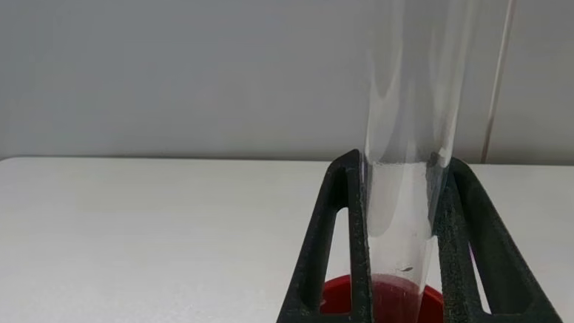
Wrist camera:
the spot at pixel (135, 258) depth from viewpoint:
13.1 inches
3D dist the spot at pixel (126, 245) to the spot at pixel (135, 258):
0.6 inches
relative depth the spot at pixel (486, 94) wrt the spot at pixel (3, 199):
-4.4 inches
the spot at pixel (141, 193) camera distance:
14.5 inches
